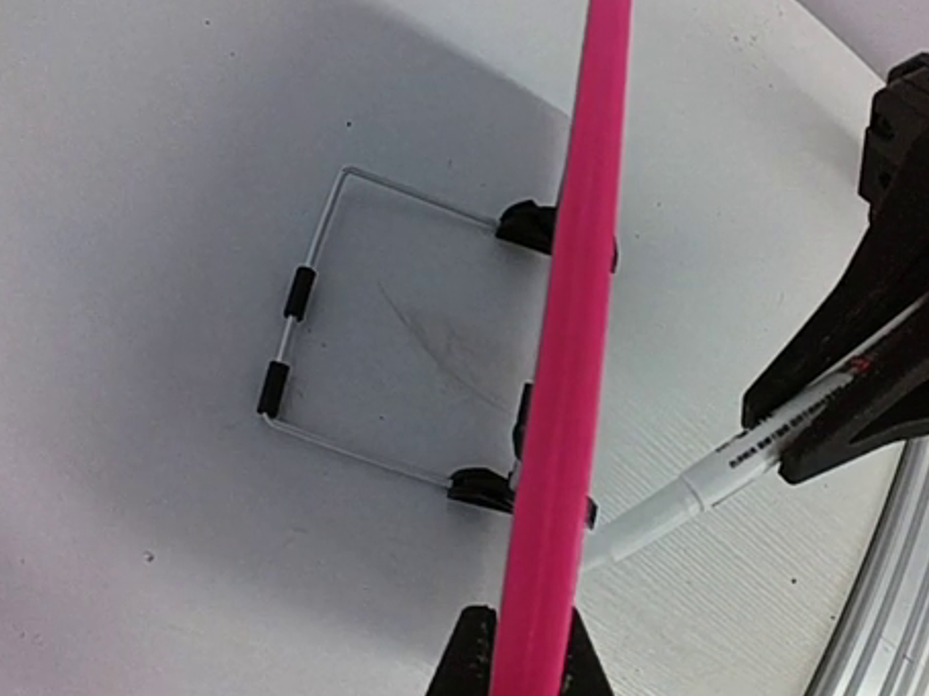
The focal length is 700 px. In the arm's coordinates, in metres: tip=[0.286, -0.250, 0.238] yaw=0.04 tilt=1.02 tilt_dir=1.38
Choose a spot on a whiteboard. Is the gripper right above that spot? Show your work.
Whiteboard: at (574, 268)
Going straight down, the gripper lands at: (350, 633)
Error right in the image ≈ -0.012 m (measured parallel to the ground, though from here the point appears right of the landing spot)
Error up in the image ≈ 0.033 m
Image right, in the arm's axes = (cos(yaw), sin(yaw)) = (cos(0.04), sin(0.04)) = (0.999, 0.040)
Image up, in the arm's axes = (-sin(yaw), cos(yaw)) = (-0.040, 0.999)
Move = error right × image right + error up × image up = -0.012 × (0.999, 0.040) + 0.033 × (-0.040, 0.999) = (-0.013, 0.032) m
Goal = tip + move = (0.286, -0.250) + (-0.013, 0.032) = (0.273, -0.218) m
Length of the move = √((-0.013)² + 0.032²) = 0.035 m
Lined up (within 0.02 m)? 0.035 ≥ 0.02, so no
